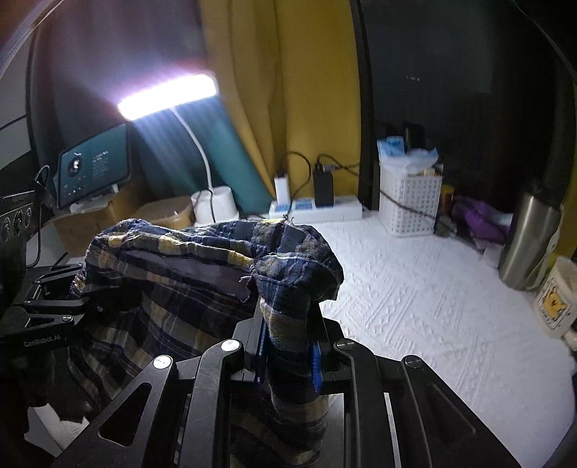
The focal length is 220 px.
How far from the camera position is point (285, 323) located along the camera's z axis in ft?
0.292

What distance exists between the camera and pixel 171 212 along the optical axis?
42.5 centimetres

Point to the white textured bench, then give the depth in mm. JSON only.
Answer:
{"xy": [414, 288], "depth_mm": 264}

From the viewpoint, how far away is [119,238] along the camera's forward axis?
0.128 metres

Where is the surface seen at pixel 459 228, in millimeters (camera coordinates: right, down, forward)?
(335, -37, 336)

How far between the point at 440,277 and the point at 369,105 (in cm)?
31.1

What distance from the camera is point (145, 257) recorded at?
5.13 inches

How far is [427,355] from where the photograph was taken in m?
0.184

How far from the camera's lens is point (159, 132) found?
1.212ft

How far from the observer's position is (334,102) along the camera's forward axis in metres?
0.321

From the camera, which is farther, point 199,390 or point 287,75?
point 287,75

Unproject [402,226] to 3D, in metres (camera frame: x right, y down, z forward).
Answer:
(0.202, -0.035, 0.350)

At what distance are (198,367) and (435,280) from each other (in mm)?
315

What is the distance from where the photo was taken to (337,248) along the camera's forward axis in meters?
0.361

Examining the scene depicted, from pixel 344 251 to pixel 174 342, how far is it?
0.288 meters

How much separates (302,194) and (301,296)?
1.286ft

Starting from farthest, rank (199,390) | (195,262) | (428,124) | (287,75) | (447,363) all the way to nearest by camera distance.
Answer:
(428,124) > (287,75) > (447,363) > (195,262) > (199,390)

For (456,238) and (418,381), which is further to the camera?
(456,238)
